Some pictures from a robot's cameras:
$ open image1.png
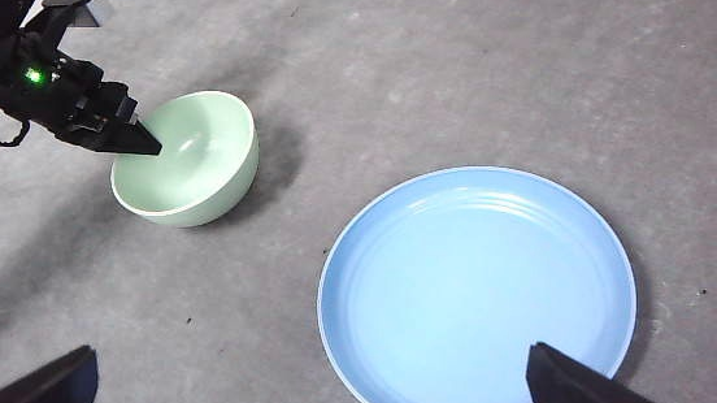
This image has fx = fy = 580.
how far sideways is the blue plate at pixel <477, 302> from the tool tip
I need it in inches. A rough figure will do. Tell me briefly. Estimate: 4 inches to the right.
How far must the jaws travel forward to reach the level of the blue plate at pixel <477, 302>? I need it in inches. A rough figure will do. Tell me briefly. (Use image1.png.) Approx. 10 inches.
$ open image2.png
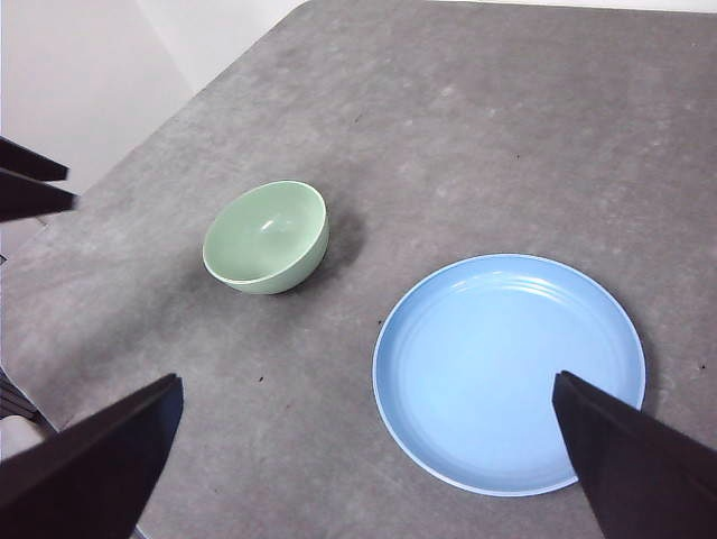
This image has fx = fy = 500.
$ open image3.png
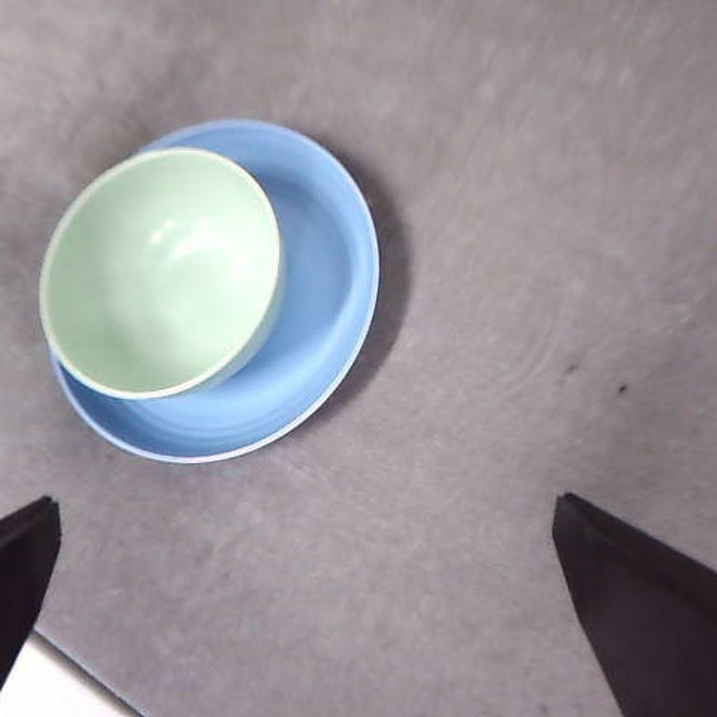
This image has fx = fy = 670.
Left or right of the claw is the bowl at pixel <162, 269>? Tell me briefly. My answer: left.
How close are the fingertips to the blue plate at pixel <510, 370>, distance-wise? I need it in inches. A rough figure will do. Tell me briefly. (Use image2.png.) 12 inches from the fingertips.
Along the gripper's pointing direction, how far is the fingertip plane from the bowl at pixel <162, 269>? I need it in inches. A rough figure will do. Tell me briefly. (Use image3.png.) Something like 12 inches.
